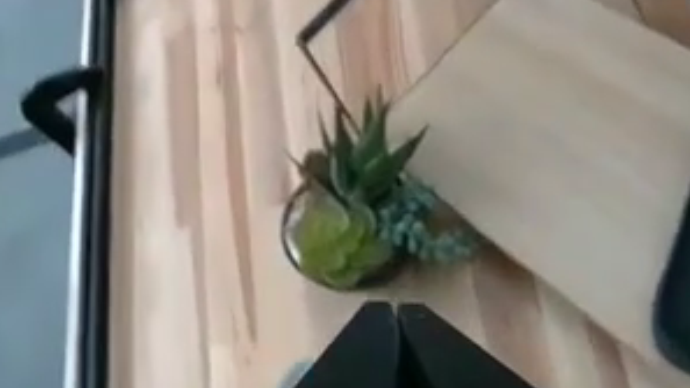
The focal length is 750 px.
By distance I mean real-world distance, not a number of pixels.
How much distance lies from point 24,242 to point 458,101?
1.651 metres

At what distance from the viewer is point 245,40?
2.469 ft

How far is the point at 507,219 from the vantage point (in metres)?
0.532

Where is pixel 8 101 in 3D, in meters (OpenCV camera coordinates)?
(-0.991, -0.273, 2.202)

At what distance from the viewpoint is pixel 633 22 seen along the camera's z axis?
1.855 feet

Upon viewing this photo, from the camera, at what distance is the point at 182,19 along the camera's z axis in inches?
31.27

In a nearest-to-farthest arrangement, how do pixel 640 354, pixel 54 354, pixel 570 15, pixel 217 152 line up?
1. pixel 640 354
2. pixel 570 15
3. pixel 217 152
4. pixel 54 354

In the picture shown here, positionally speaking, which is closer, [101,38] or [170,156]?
[170,156]

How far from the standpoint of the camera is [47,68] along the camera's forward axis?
220.3 cm

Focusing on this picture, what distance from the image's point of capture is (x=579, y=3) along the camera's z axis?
23.12 inches

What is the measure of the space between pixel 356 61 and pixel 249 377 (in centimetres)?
29.7

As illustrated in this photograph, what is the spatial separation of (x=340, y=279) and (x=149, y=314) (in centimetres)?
21.1

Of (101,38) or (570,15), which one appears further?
(101,38)

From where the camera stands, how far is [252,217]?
25.95 inches

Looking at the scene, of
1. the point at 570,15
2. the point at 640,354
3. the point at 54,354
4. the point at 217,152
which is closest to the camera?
the point at 640,354

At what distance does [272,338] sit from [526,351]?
200 millimetres

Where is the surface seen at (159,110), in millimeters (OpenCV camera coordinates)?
(-185, -83, 750)

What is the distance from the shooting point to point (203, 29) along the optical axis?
2.554 ft

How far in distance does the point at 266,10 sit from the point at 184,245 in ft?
0.836

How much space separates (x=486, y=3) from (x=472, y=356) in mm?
625

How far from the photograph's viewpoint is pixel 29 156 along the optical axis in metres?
2.069

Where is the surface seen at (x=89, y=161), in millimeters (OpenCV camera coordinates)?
(-250, -32, 732)

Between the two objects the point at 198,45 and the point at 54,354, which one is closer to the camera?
the point at 198,45
